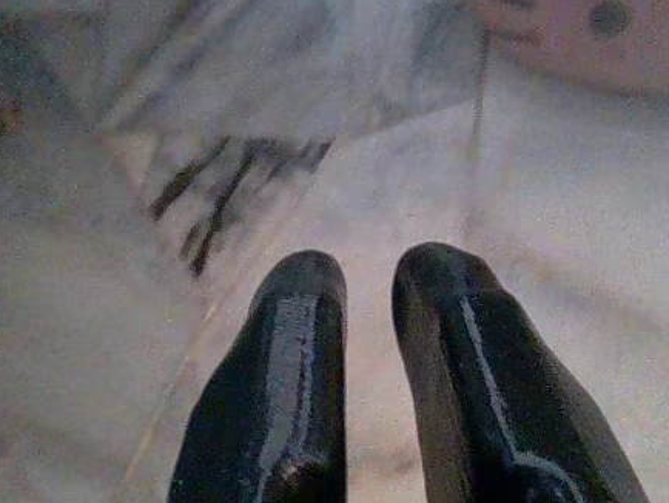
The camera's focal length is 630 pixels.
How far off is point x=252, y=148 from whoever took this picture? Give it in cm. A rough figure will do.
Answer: It's roughly 71 cm from the lens.
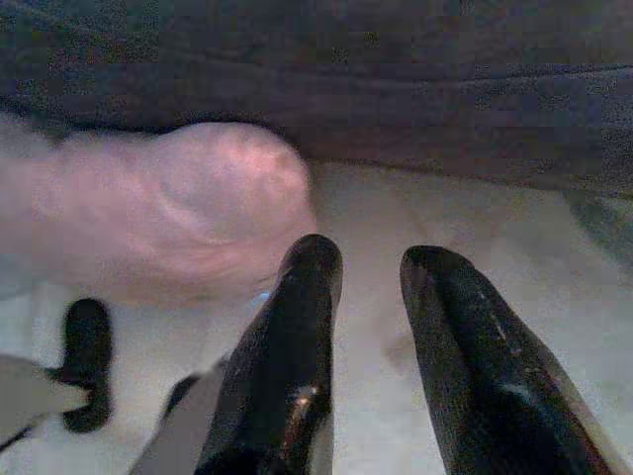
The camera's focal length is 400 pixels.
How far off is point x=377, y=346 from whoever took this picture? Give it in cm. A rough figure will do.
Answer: It's roughly 64 cm from the lens.
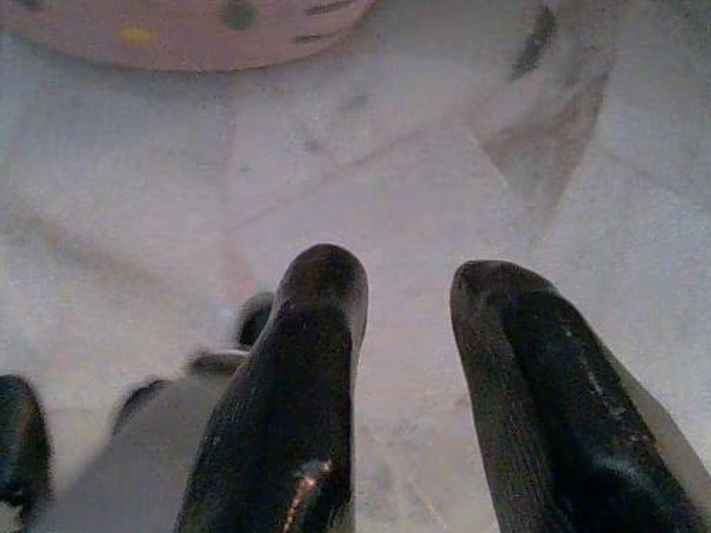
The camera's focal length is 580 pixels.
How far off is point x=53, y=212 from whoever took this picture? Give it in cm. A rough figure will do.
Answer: It's roughly 61 cm from the lens.
